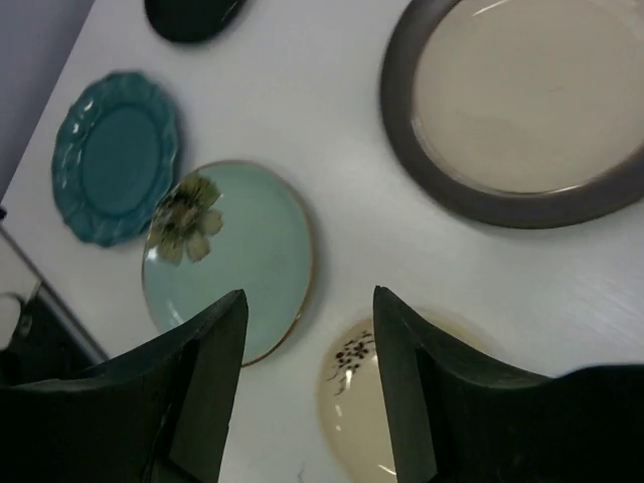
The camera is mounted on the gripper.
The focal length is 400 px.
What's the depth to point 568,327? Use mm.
277

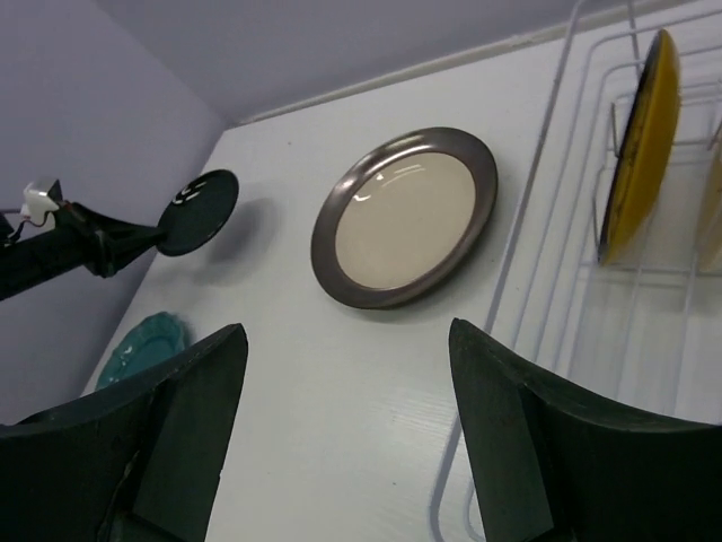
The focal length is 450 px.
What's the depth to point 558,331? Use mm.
344

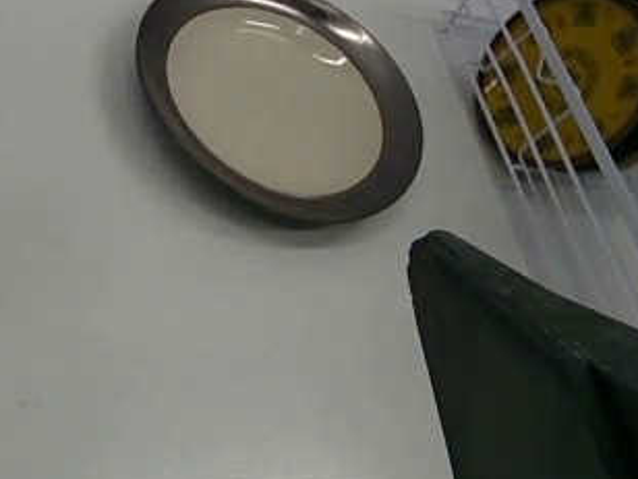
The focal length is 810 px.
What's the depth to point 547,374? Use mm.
96

